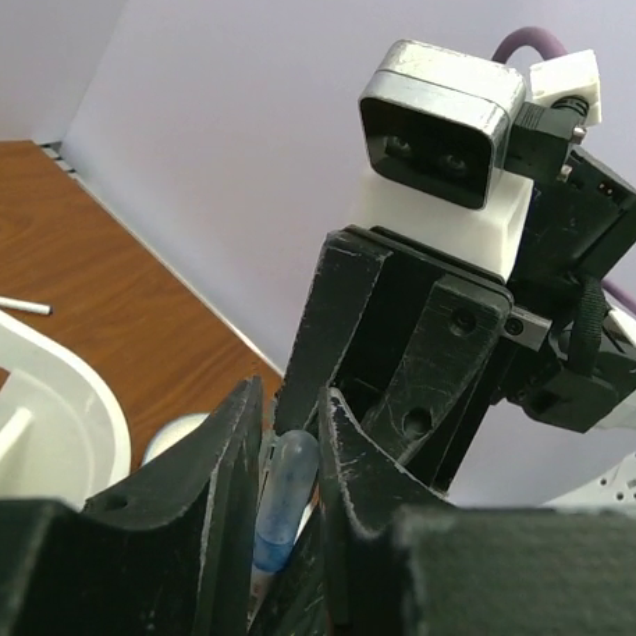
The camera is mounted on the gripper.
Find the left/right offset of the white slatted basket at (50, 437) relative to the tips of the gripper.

Estimate: 189 mm to the left.

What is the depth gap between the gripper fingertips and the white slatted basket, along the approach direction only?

About 113 mm along the axis.

